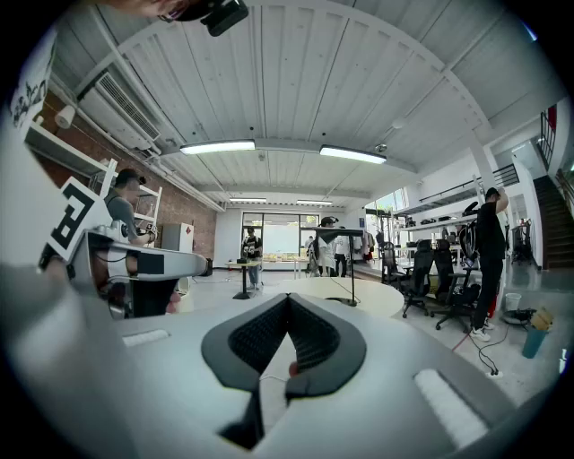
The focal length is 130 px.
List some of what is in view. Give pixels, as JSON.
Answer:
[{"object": "white ribbed ceiling", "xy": [296, 81]}]

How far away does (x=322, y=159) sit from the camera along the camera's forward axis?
84.67 inches

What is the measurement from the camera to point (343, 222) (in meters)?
4.325

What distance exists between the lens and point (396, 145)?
60.76 inches

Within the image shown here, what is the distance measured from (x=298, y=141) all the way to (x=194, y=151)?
55.40 inches

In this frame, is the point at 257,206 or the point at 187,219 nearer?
the point at 187,219

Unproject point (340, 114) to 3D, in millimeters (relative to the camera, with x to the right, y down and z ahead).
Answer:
(585, -1327, 1239)

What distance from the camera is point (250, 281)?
258.8 centimetres

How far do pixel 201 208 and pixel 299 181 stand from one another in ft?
9.669

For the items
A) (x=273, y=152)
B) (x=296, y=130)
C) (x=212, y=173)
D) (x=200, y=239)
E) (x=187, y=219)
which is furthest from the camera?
(x=200, y=239)

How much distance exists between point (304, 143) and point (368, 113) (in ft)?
2.981

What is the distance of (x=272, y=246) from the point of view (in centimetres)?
418.9

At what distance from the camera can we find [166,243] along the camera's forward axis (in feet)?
6.725

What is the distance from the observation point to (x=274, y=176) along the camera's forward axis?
2785mm

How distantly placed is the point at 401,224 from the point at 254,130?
2.985 metres

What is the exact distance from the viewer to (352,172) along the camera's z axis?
249.7 centimetres

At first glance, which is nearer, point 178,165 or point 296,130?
point 296,130

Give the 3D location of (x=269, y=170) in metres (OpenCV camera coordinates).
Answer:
(-0.403, -1.162, 2.567)
